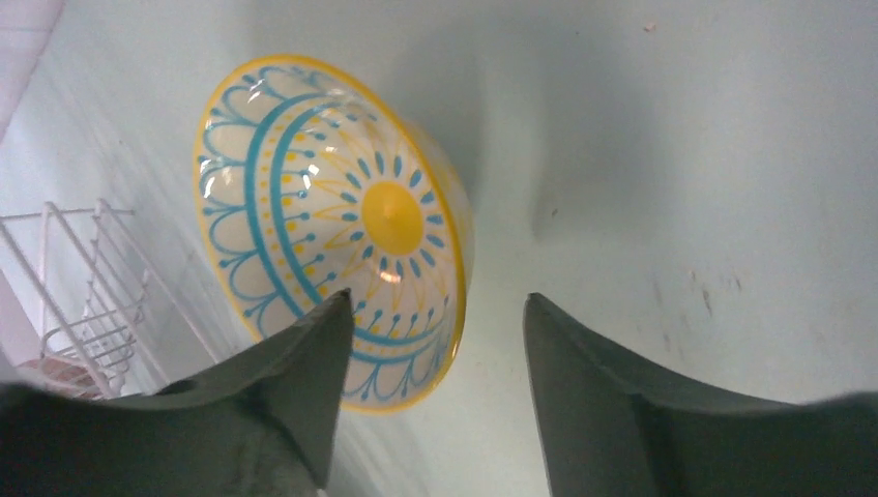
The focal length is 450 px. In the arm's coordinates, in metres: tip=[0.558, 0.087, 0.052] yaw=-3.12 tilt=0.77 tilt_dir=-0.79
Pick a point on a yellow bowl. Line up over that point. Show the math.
Yellow bowl: at (333, 204)
Where the gripper would land: (487, 265)
Offset right in the image ≈ -0.069 m
Offset up in the image ≈ 0.018 m
Image right, in the arm's axes = (cos(yaw), sin(yaw)) = (cos(-3.12), sin(-3.12)) = (-1.000, -0.022)
Image up, in the arm's axes = (-sin(yaw), cos(yaw)) = (0.022, -1.000)
Move = offset right × image right + offset up × image up = -0.069 × (-1.000, -0.022) + 0.018 × (0.022, -1.000) = (0.069, -0.016) m
New position = tip + move = (0.558, 0.087) + (0.069, -0.016) = (0.627, 0.071) m
Length of the move = √(0.069² + (-0.016)²) = 0.071 m
Lined up to begin with (within 0.02 m)? 0.071 ≥ 0.02, so no
